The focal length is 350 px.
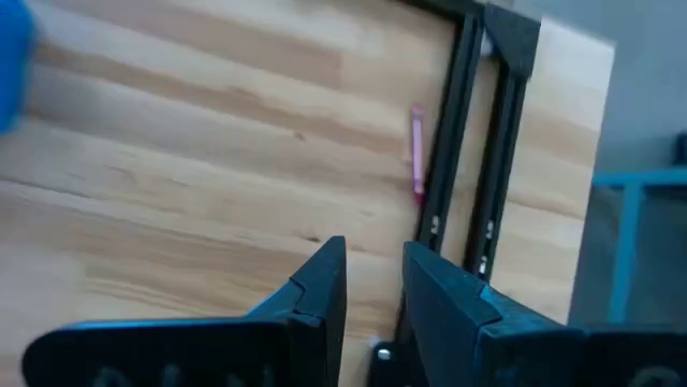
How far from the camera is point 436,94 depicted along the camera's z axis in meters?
0.33

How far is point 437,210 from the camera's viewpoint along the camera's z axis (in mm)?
313

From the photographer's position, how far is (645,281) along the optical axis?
126.9 centimetres

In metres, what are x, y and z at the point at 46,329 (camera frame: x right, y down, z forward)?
(-0.228, 0.102, 0.259)

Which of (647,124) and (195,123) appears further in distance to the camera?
(647,124)

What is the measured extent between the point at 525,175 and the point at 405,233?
0.453ft

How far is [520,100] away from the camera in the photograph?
0.33 meters

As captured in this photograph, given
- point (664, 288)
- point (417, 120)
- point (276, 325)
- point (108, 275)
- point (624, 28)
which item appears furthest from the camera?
point (624, 28)

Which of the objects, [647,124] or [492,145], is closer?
[492,145]

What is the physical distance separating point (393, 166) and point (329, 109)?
7.7 cm

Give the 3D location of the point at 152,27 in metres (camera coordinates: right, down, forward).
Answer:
(-0.159, -0.134, 0.278)

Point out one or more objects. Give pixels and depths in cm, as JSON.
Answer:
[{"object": "pink crayon", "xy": [418, 166], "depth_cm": 32.1}]

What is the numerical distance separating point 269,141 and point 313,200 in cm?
6.3

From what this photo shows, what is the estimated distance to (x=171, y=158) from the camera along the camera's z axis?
0.917 feet

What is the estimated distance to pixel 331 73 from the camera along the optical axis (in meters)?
0.31

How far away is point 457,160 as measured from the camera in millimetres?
313

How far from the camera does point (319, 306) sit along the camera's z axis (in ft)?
0.21

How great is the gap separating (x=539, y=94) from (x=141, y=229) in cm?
38.5
